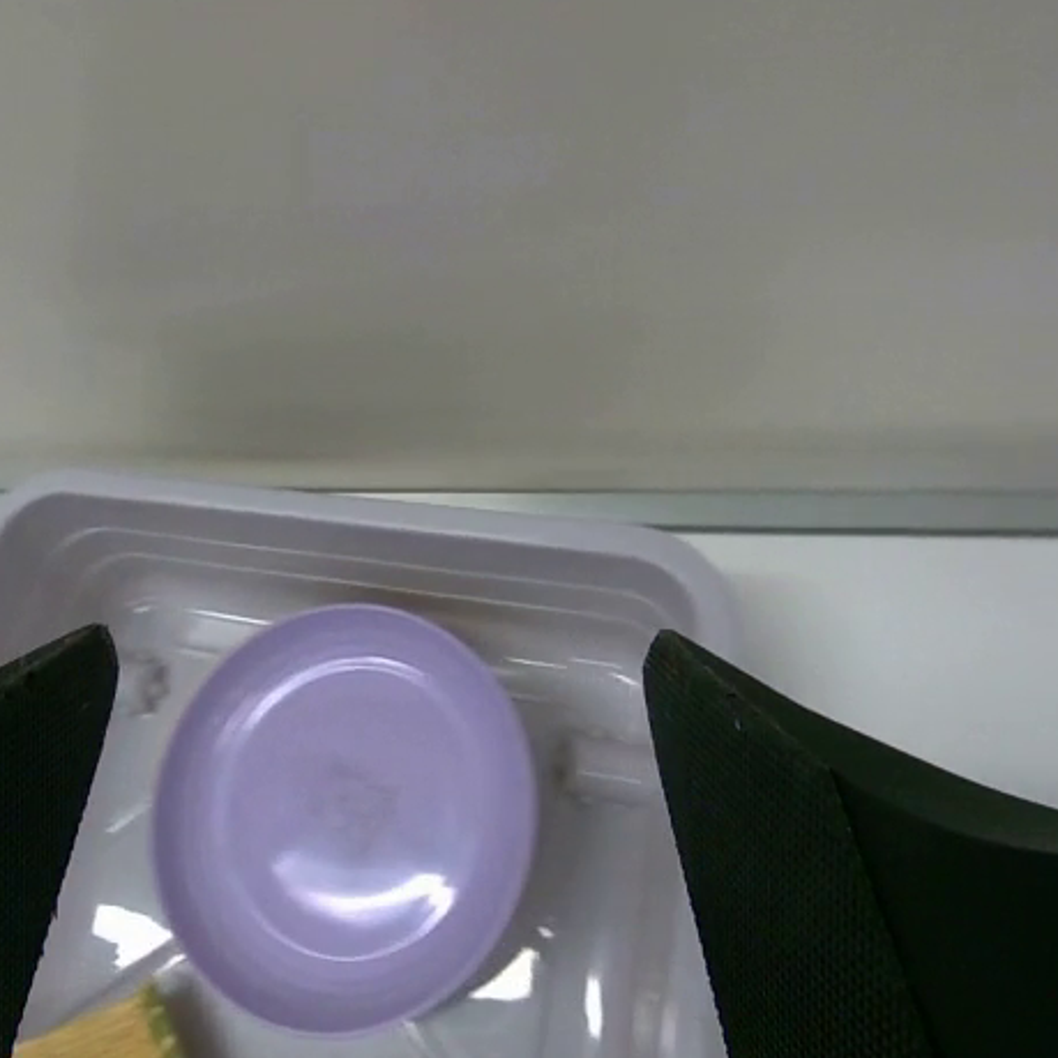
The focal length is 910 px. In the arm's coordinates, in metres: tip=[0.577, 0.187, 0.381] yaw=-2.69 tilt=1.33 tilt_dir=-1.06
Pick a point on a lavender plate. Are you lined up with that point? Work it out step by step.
Lavender plate: at (342, 830)
Spot straight below the gripper: (568, 861)
Offset right in the picture ≈ -0.105 m
Offset up in the picture ≈ 0.013 m
Picture right, in the arm's axes = (cos(yaw), sin(yaw)) = (cos(-2.69), sin(-2.69)) = (-0.900, -0.436)
Picture up, in the arm's axes = (-sin(yaw), cos(yaw)) = (0.436, -0.900)
Move = offset right × picture right + offset up × picture up = -0.105 × (-0.900, -0.436) + 0.013 × (0.436, -0.900) = (0.100, 0.034) m
New position = tip + move = (0.577, 0.187) + (0.100, 0.034) = (0.677, 0.221) m
Length of the move = √(0.100² + 0.034²) = 0.106 m
Lined up (within 0.02 m)? 0.106 ≥ 0.02, so no
